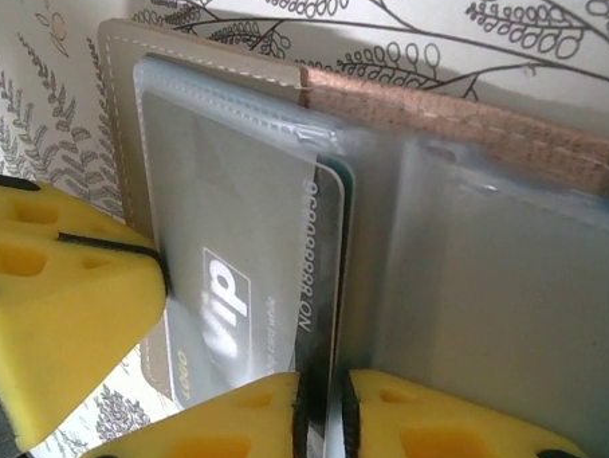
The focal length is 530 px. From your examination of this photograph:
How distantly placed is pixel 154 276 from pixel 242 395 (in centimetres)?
4.7

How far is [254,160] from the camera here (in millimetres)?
91

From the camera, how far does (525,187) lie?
0.063 m

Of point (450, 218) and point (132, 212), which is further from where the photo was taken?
point (132, 212)

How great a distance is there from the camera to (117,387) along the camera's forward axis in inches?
7.48

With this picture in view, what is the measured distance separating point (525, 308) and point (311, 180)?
36 mm

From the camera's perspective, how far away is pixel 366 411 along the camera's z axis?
0.245 ft

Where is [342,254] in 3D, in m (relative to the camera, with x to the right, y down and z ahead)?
(0.006, 0.004, 0.083)

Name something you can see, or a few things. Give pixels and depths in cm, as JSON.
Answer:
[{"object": "grey credit card", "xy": [246, 226], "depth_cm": 9.8}]

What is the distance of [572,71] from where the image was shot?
0.197 ft

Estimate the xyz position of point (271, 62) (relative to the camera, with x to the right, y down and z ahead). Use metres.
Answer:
(-0.006, -0.028, 0.087)

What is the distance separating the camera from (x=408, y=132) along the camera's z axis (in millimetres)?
74

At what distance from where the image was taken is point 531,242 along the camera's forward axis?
6.4 cm

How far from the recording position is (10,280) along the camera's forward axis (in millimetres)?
96

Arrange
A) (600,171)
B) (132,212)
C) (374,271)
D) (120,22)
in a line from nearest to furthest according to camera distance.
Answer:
(600,171) → (374,271) → (120,22) → (132,212)

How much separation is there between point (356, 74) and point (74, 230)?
0.073 meters

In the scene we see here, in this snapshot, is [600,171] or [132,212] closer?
[600,171]

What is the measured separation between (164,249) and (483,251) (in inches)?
3.16
